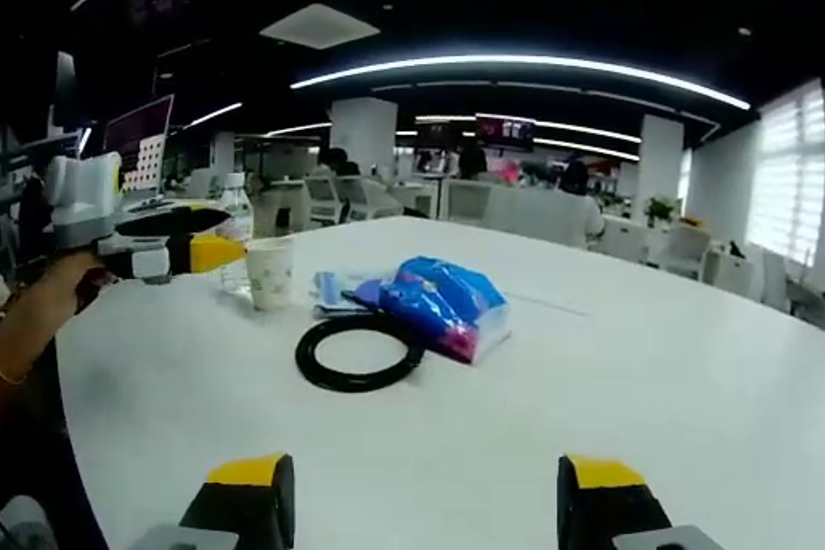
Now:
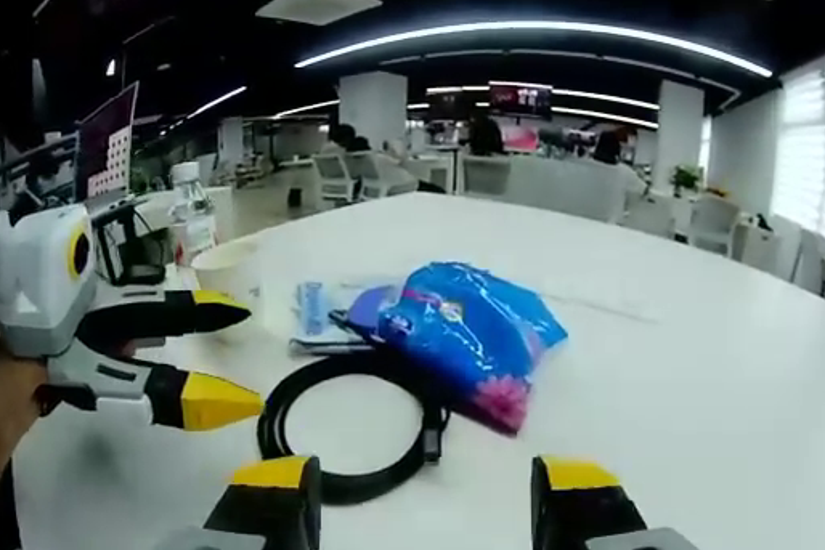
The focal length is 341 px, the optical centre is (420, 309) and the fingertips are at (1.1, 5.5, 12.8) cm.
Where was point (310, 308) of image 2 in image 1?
[327, 288]
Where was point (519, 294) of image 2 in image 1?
[476, 277]
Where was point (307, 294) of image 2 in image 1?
[324, 279]
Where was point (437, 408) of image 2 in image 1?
[416, 348]
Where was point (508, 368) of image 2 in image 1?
[464, 318]
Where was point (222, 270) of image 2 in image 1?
[268, 252]
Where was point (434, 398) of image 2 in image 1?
[414, 340]
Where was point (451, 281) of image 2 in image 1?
[431, 268]
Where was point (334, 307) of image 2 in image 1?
[345, 288]
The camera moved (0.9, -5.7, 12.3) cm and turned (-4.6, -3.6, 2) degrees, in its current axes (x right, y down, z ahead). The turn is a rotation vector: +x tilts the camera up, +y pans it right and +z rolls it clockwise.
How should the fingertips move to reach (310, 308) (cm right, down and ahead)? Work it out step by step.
Match in image 1: (327, 288)
Lens distortion: small
Corrected for the turn = (327, 288) rotated by (4.6, 3.6, -2) degrees = (348, 264)
Disparity in y = 264 - 308 = -44 px
Pixels from centre = 264 - 309 = -45 px
Depth = (focal length * move down - pixels from centre * move ahead) / disparity = (341 * (-5.7) - (-45) * 12.3) / (-44) = (-1943.7 - (-553.5)) / (-44) = -1390.2 / (-44) = 31.6 cm
Right of the camera ~ -10.6 cm
Down from the camera ~ -0.1 cm
From the fingertips = (right, down, depth) - fingertips = (-10.6, -0.1, 31.6) - (1.1, 5.5, 12.8) = (-11.7, -5.6, 18.8) cm
Is that point where the fingertips would close? no
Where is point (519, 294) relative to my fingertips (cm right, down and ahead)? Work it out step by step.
Match in image 1: (476, 277)
Lens distortion: small
Corrected for the turn = (476, 277) rotated by (4.6, 3.6, -2) degrees = (497, 246)
Disparity in y = 246 - 294 = -48 px
Pixels from centre = 246 - 309 = -63 px
Depth = (focal length * move down - pixels from centre * move ahead) / disparity = (341 * (-5.7) - (-63) * 12.3) / (-48) = (-1943.7 - (-774.9)) / (-48) = -1168.8 / (-48) = 24.3 cm
Right of the camera ~ 7.2 cm
Down from the camera ~ -1.1 cm
From the fingertips = (right, down, depth) - fingertips = (7.2, -1.1, 24.3) - (1.1, 5.5, 12.8) = (6.1, -6.6, 11.5) cm
Is that point where the fingertips would close? no
